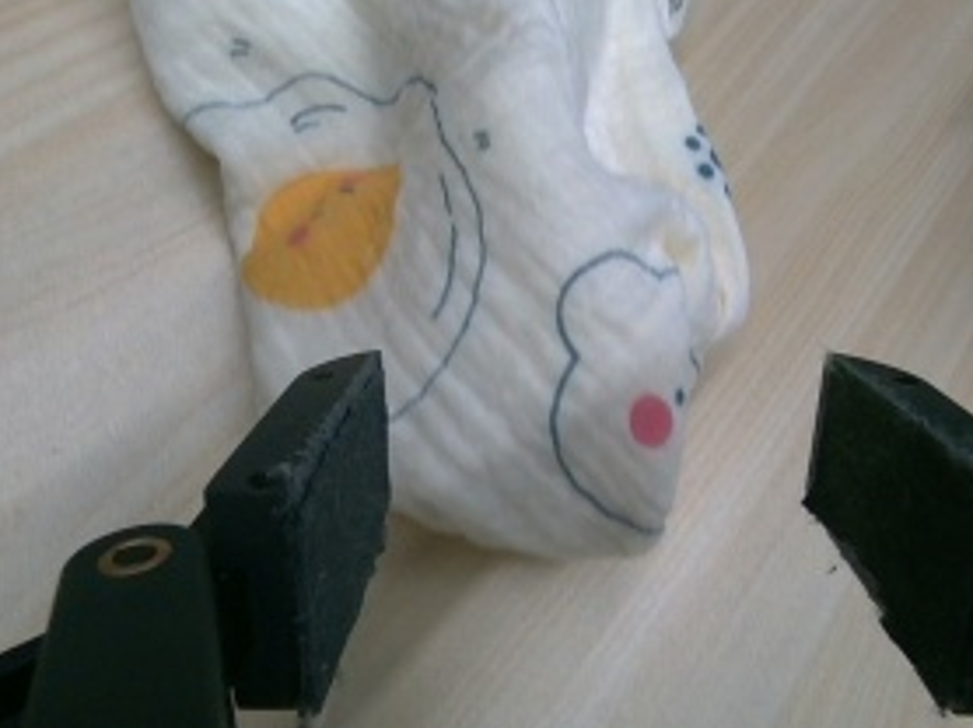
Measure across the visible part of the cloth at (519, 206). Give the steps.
Actual size: about 9.6 cm
Edges: (243, 283), (712, 154)
Size in pixels = sqrt((712 - 243)^2 + (283 - 154)^2) = 486 px
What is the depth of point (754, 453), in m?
0.18
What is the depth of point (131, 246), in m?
0.14
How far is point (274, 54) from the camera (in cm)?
14.6
